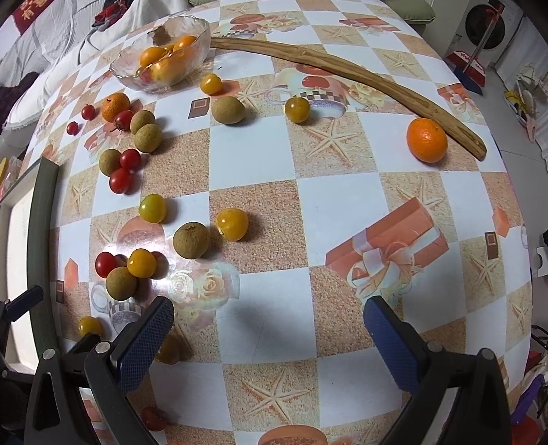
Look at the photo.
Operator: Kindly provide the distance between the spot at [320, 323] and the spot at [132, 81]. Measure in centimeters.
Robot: It's about 28 cm.
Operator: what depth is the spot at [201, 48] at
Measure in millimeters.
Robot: Roughly 177 mm.
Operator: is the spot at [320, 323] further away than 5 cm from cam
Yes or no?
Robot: Yes.
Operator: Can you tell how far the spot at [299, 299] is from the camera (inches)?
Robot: I'd estimate 6 in.
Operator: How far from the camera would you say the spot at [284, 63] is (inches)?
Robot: 8 in.
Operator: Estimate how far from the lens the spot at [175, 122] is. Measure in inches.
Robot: Roughly 7 in.
